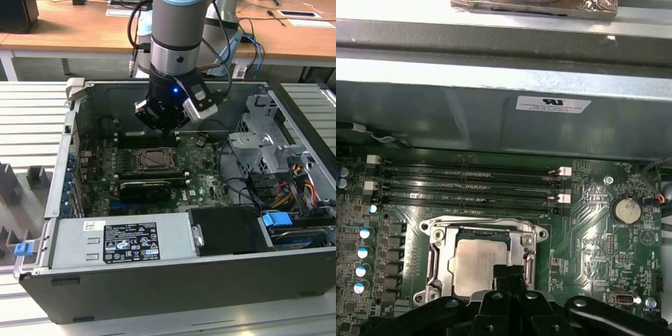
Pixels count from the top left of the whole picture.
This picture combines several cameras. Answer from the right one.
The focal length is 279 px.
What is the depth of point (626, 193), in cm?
22.1
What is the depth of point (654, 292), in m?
0.216
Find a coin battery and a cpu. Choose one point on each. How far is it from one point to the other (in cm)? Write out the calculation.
Coin battery: pixel (626, 209), depth ~ 21.8 cm
Cpu: pixel (476, 263), depth ~ 21.1 cm
Offset in the image plane ~ 12.4 cm
Depth offset = 21.8 - 21.1 = 0.7 cm
Total distance = sqrt(offset in the image plane**2 + depth offset**2) = sqrt(12.4**2 + 0.7**2) = 12.4 cm
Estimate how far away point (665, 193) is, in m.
0.239
